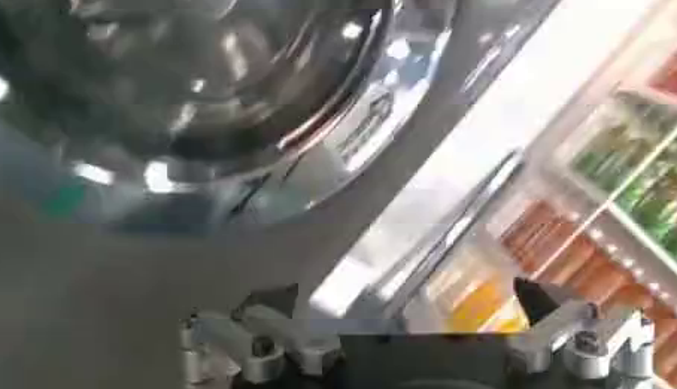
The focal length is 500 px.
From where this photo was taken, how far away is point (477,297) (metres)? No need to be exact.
1.4 m
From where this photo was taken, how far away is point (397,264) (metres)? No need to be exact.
1.5 m
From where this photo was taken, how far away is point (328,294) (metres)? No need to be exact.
1.4 m
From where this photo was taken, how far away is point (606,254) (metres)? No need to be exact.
1.3 m
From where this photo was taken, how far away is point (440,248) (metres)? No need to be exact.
1.5 m
